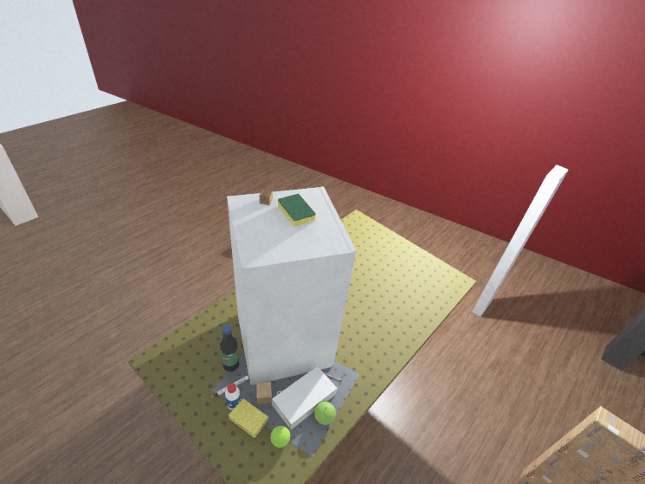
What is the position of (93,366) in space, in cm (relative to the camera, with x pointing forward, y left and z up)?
(242.8, 139.0, -76.1)

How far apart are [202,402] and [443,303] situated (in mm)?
1107

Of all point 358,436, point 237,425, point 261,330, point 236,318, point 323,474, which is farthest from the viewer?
point 358,436

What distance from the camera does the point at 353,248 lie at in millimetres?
1133

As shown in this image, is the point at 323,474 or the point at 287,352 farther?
the point at 323,474

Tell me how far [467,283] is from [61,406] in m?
2.31

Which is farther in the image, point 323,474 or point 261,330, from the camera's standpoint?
point 323,474

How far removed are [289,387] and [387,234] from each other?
3.423ft

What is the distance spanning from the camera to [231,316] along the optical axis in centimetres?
167.5

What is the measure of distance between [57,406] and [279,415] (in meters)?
1.61

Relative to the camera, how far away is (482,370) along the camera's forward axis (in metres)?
2.64

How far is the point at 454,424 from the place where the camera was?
2.35 m

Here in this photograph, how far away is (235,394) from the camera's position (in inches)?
52.37

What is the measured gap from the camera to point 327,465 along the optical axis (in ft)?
6.99

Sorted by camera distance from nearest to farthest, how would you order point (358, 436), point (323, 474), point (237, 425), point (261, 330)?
1. point (261, 330)
2. point (237, 425)
3. point (323, 474)
4. point (358, 436)

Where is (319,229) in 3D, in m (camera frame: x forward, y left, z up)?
(1.182, 0.008, 0.035)

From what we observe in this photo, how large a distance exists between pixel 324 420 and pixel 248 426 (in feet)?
0.83

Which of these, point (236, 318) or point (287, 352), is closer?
point (287, 352)

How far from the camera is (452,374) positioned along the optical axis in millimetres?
2597

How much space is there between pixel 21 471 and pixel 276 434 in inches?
63.63

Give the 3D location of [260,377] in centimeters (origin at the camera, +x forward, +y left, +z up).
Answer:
(143.5, 22.5, -48.9)

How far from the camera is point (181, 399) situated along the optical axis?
4.588ft

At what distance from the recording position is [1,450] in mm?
2052
